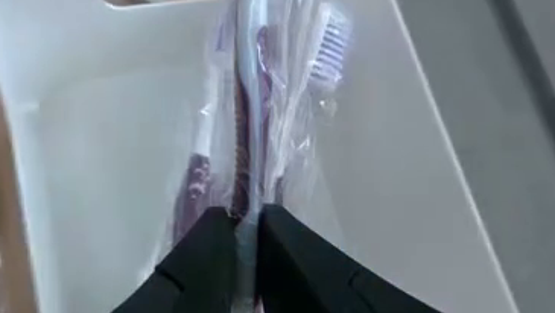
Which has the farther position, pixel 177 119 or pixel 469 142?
pixel 469 142

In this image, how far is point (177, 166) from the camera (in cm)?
21.4

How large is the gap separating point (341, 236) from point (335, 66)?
0.282 feet

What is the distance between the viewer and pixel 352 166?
21.0 cm

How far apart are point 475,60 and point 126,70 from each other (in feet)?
4.55

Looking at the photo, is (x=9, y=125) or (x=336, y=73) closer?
(x=9, y=125)

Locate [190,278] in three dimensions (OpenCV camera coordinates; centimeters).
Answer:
(-1.3, 1.8, 7.1)

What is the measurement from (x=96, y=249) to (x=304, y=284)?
0.15 meters

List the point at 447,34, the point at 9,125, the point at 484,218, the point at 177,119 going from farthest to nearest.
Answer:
1. the point at 447,34
2. the point at 484,218
3. the point at 177,119
4. the point at 9,125

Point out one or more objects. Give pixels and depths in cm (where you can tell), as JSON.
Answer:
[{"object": "white bin", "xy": [90, 167], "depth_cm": 20.5}, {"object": "wrapped toothbrush", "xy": [248, 107]}]

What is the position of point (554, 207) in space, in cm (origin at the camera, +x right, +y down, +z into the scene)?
(70.1, 13.0, 137.8)

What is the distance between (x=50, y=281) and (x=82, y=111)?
7.4 cm

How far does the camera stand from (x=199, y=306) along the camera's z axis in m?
0.06

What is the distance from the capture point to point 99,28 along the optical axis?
17.8cm

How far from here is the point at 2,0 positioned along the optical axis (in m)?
0.14

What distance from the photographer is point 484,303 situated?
6.48 inches

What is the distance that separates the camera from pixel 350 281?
0.239 feet

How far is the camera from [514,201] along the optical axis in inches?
52.79
